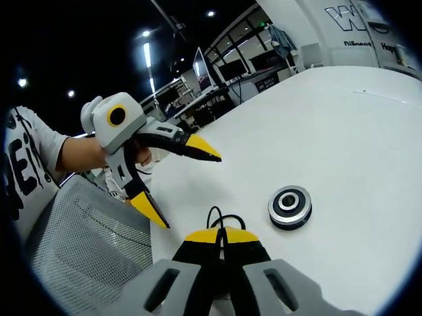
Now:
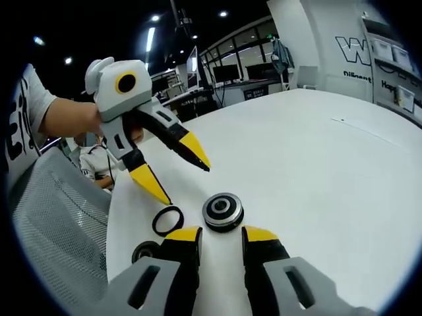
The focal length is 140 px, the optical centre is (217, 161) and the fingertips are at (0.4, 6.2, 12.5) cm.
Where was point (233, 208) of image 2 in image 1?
[302, 203]
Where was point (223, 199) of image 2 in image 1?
[291, 194]
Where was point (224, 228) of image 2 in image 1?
[293, 226]
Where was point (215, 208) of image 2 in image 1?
[283, 204]
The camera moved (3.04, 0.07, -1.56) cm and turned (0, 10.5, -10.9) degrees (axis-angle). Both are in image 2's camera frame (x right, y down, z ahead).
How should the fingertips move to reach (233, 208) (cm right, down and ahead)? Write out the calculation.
Same point in image 1: (302, 203)
Lens distortion: too large to triangulate
Depth by eye ~ 13.2 cm
Right of the camera ~ 1.6 cm
Down from the camera ~ 4.6 cm
From the fingertips = (right, down, depth) - fingertips = (1.6, 4.6, 13.2) - (0.4, 6.2, 12.5) = (1.2, -1.6, 0.7) cm
Is that point where the fingertips would close? maybe
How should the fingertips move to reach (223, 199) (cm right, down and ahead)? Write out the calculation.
Same point in image 1: (291, 194)
Lens distortion: too large to triangulate
Depth by eye ~ 14.2 cm
Right of the camera ~ 0.7 cm
Down from the camera ~ 4.0 cm
From the fingertips = (right, down, depth) - fingertips = (0.7, 4.0, 14.2) - (0.4, 6.2, 12.5) = (0.3, -2.2, 1.7) cm
Is that point where the fingertips would close? no
